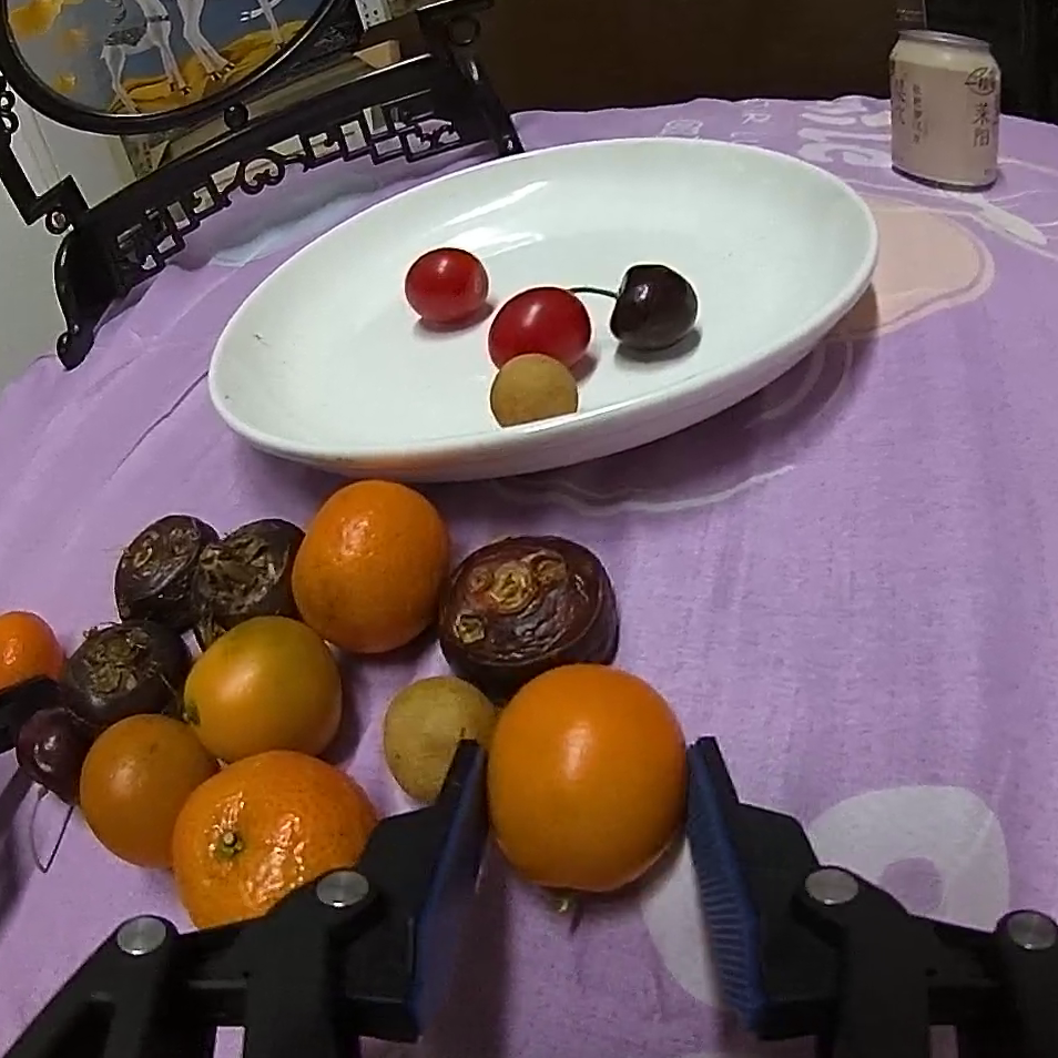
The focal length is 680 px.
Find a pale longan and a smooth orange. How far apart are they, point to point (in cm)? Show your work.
Pale longan: at (437, 725), depth ≈ 12.7 cm
Smooth orange: at (585, 773), depth ≈ 10.5 cm
Difference in the image plane ≈ 2.9 cm
Depth difference = 12.7 - 10.5 = 2.2 cm
Straight-line distance = √(difference in the image plane² + depth difference²) = √(2.9² + 2.2²) = 3.6 cm
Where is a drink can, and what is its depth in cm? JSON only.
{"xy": [945, 110], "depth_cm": 25.9}
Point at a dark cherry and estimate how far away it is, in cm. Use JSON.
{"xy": [653, 305], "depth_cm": 19.7}
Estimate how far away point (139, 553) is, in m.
0.179
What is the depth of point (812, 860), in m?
0.084
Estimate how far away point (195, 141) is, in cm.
102.4
